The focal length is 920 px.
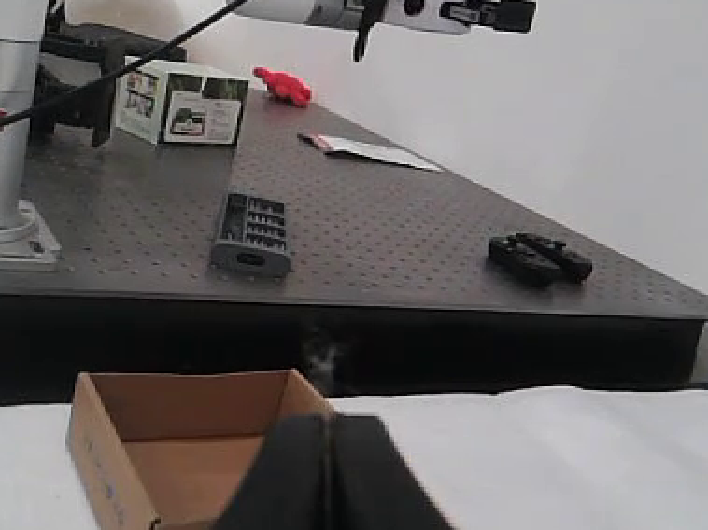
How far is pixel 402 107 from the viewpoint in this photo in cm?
155.3

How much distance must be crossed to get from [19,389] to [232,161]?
1.832ft

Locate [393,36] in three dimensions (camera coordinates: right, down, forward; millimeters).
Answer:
(67, -392, 1570)

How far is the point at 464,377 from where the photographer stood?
0.850m

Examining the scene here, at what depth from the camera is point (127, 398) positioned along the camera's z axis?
1.869ft

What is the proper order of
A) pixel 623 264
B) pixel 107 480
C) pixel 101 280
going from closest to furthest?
pixel 107 480 → pixel 101 280 → pixel 623 264

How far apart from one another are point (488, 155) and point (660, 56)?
326mm

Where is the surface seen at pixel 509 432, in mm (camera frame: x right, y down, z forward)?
(120, 130, 728)

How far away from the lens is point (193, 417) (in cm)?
59.4

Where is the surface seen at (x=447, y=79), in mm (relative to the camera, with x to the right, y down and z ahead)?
(146, -291, 1440)

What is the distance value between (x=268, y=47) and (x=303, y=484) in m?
1.968

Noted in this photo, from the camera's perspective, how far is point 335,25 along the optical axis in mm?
852

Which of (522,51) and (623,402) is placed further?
(522,51)

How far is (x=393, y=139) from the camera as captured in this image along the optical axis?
5.190 ft

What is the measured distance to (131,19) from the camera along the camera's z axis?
1.982 metres

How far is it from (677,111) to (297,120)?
0.696 m

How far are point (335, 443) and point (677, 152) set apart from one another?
1055 mm

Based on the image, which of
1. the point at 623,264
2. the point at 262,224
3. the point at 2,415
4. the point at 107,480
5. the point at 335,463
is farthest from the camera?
the point at 623,264

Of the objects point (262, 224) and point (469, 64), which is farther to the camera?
point (469, 64)

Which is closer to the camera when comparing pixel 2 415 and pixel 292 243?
pixel 2 415

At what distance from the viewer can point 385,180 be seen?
4.152 feet

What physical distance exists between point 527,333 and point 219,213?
32.0 centimetres

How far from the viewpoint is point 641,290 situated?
101.6cm
